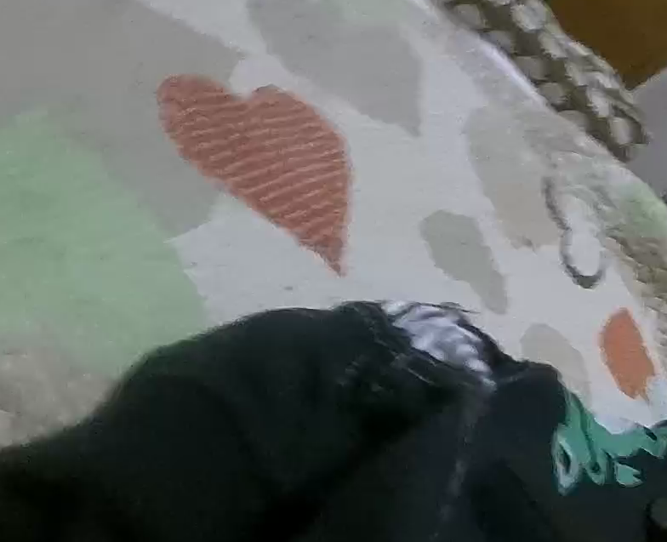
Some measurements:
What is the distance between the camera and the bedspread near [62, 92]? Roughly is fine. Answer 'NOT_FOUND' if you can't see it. 15 centimeters
